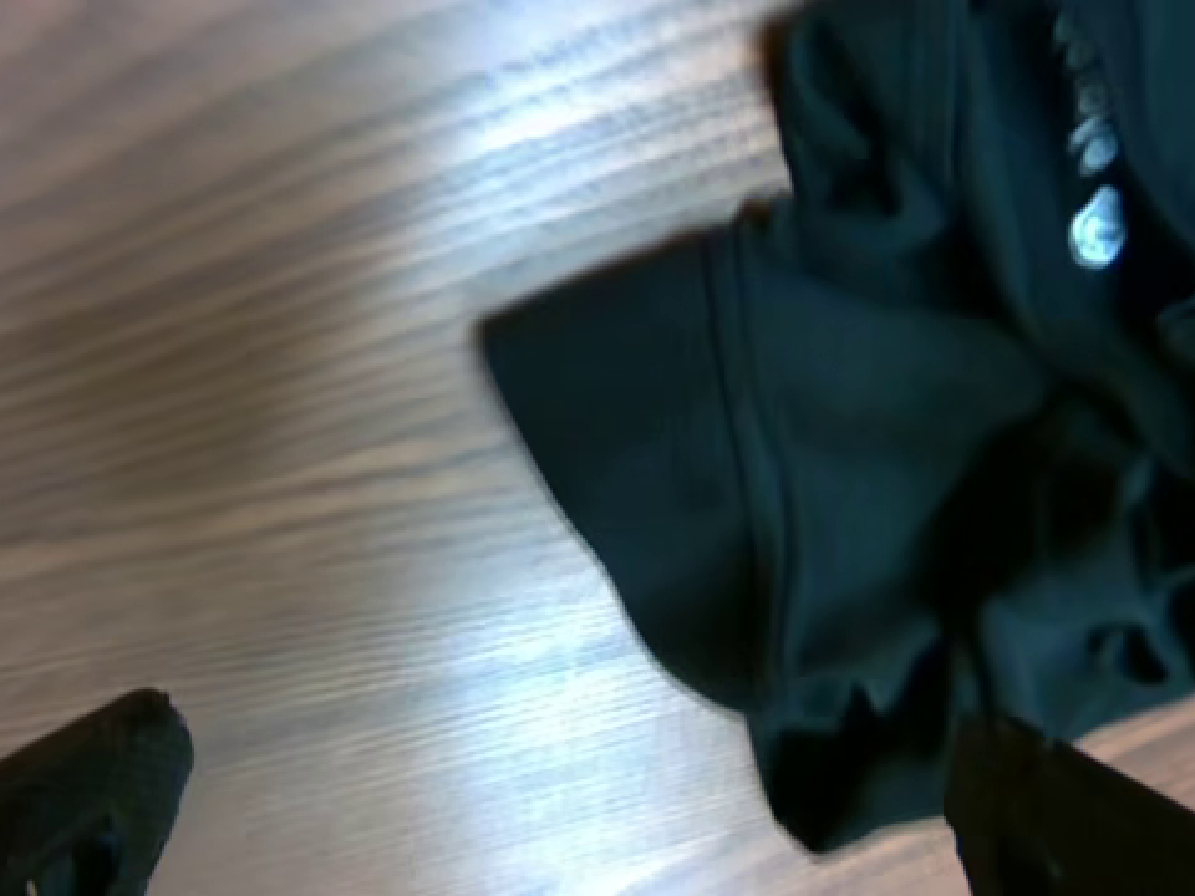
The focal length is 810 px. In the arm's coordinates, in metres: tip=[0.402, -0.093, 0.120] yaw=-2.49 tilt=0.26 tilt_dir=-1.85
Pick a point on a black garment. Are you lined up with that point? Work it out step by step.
Black garment: pixel (949, 469)
Where the gripper would land: (464, 434)
Error right in the picture ≈ 0.121 m
Error up in the picture ≈ -0.005 m
Picture right, in the arm's axes = (cos(yaw), sin(yaw)) = (cos(-2.49), sin(-2.49)) = (-0.795, -0.606)
Picture up, in the arm's axes = (-sin(yaw), cos(yaw)) = (0.606, -0.795)
Move = error right · picture right + error up · picture up = 0.121 · (-0.795, -0.606) + (-0.005) · (0.606, -0.795) = (-0.099, -0.069) m
Target = tip + move = (0.402, -0.093) + (-0.099, -0.069) = (0.303, -0.162) m
Length of the move = √((-0.099)² + (-0.069)²) = 0.121 m
Lined up (within 0.02 m)? 0.121 ≥ 0.02, so no
